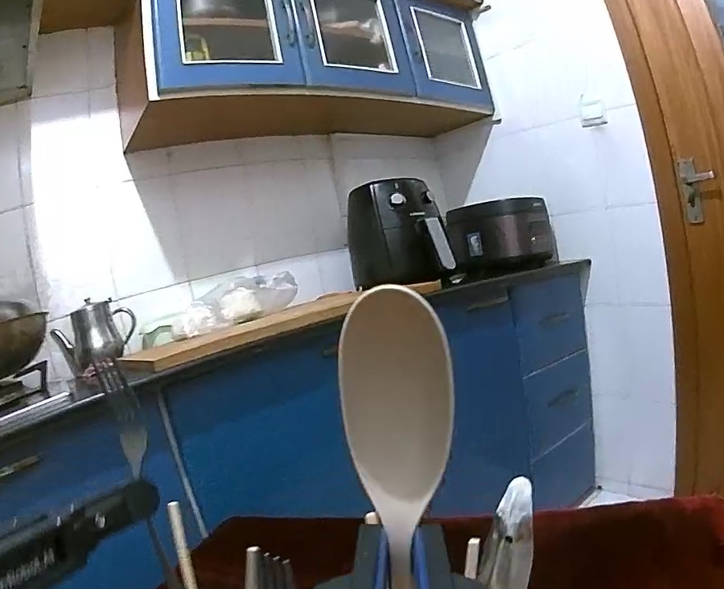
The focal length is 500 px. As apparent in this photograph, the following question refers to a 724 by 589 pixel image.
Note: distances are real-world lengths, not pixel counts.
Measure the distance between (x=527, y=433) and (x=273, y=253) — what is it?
2.790ft

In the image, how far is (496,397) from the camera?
1139mm

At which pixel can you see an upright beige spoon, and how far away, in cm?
(395, 402), 12.9 cm

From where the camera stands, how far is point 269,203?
4.556 ft

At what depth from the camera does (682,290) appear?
1.169 meters

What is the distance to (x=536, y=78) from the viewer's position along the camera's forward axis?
4.660ft

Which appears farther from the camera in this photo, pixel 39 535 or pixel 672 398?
pixel 672 398

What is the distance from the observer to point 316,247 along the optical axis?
1469 millimetres

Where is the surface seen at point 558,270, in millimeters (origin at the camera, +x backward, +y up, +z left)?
(-1304, 84, -541)

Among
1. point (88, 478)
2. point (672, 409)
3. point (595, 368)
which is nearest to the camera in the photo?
point (88, 478)

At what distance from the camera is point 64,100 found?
3.468 feet

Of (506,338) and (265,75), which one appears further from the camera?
(506,338)

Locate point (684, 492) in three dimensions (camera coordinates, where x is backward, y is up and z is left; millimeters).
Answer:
(-1196, -560, -999)

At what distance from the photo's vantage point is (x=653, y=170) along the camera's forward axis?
3.891 ft

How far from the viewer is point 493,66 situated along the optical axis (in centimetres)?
153.1

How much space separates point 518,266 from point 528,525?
1282 millimetres

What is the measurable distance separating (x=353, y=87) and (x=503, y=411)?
90.4 cm

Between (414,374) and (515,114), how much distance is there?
1591 mm
